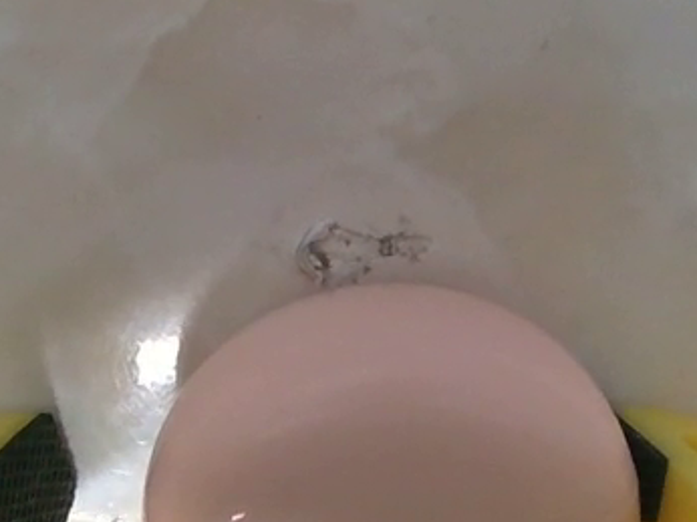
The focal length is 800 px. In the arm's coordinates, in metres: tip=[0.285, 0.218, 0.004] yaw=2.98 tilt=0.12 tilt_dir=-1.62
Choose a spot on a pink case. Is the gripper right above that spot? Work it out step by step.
Pink case: at (389, 464)
Spot straight below the gripper: (324, 447)
Gap right in the picture ~ 0.007 m
Gap up in the picture ~ 0.013 m, ignoring height (the point only appears below the landing spot because of the viewpoint)
Picture right, in the arm's axes = (cos(yaw), sin(yaw)) = (cos(2.98), sin(2.98)) = (-0.987, 0.161)
Picture up, in the arm's axes = (-sin(yaw), cos(yaw)) = (-0.161, -0.987)
Move = gap right * picture right + gap up * picture up = 0.007 * (-0.987, 0.161) + 0.013 * (-0.161, -0.987) = (-0.009, -0.012) m
Goal = tip + move = (0.285, 0.218) + (-0.009, -0.012) = (0.276, 0.206) m
Distance to move = sqrt((-0.009)**2 + (-0.012)**2) = 0.015 m
Lined up (within 0.02 m)? 0.015 < 0.02, so yes
